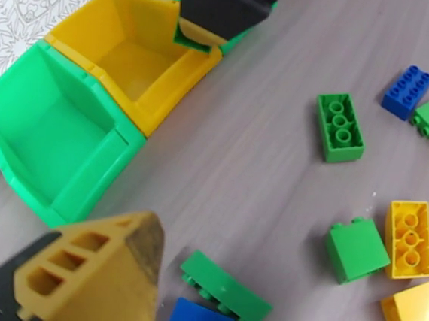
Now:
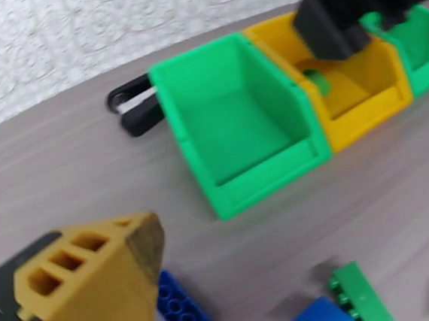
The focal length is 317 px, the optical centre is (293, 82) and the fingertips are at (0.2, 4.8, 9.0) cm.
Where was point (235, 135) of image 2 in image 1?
[61, 148]
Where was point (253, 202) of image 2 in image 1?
[85, 213]
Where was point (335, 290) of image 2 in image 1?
[196, 287]
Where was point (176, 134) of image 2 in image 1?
out of view
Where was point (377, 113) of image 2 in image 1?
[183, 79]
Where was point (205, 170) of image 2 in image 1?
[28, 193]
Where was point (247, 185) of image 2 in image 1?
[71, 196]
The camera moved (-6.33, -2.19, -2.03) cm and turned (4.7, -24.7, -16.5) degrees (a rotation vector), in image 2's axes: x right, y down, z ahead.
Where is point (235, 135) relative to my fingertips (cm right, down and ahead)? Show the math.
In image 1: (61, 148)
Lens distortion: too large to triangulate
Estimated depth ≈ 34.9 cm
Right of the camera ≈ -6.6 cm
Down from the camera ≈ 6.0 cm
Offset = (right, down, depth) - fingertips = (-6.6, 6.0, 34.9) - (0.2, 4.8, 9.0) = (-6.8, 1.2, 25.9) cm
Between the fingers? no
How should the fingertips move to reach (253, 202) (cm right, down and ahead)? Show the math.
In image 1: (85, 213)
Lens distortion: too large to triangulate
Estimated depth ≈ 26.1 cm
Right of the camera ≈ -3.5 cm
Down from the camera ≈ 10.5 cm
Offset = (right, down, depth) - fingertips = (-3.5, 10.5, 26.1) - (0.2, 4.8, 9.0) = (-3.7, 5.7, 17.1) cm
Between the fingers? no
